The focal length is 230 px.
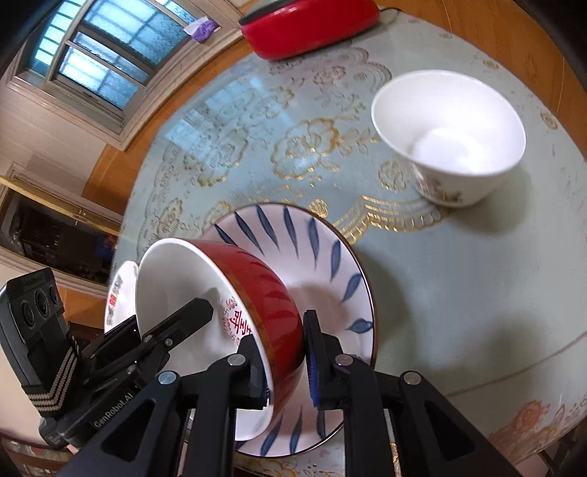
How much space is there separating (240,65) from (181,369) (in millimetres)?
707

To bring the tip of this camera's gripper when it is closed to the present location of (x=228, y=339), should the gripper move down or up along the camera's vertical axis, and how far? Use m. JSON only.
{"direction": "down", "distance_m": 0.023}

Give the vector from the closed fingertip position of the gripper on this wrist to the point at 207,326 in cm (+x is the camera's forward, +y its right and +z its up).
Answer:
(2.3, -6.1, -1.5)

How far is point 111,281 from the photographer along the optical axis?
1.556 ft

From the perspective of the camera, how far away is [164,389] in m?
0.058

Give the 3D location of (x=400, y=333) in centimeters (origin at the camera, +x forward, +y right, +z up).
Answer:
(13.0, 7.3, -5.2)

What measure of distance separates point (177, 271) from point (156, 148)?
0.658m

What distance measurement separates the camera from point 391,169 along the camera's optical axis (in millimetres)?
164

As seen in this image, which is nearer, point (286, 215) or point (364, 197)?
point (286, 215)

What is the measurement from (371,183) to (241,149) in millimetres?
193

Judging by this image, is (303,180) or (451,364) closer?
(451,364)

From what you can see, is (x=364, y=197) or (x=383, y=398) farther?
(x=364, y=197)

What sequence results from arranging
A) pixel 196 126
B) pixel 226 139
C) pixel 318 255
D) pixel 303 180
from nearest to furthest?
pixel 318 255
pixel 303 180
pixel 226 139
pixel 196 126

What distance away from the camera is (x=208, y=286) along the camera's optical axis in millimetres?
147

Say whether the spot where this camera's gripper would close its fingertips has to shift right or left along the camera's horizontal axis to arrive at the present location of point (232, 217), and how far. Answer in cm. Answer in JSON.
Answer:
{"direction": "left", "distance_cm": 4.2}

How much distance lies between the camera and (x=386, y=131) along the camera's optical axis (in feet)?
0.392

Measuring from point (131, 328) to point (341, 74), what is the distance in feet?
1.241

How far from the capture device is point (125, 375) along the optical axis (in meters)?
0.087

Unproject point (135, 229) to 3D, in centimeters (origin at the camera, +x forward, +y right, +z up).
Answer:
(43.9, -36.0, 6.0)

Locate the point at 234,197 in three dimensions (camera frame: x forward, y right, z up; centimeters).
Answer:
(25.1, -6.3, 6.7)

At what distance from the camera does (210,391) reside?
61mm

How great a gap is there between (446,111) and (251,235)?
0.178 meters

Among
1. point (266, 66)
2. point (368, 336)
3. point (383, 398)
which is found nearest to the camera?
point (383, 398)

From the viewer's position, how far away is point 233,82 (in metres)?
0.420

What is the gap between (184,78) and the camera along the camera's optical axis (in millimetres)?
899

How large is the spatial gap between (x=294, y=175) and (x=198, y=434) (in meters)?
0.215

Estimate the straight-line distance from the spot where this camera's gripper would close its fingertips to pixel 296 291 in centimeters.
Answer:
3.2
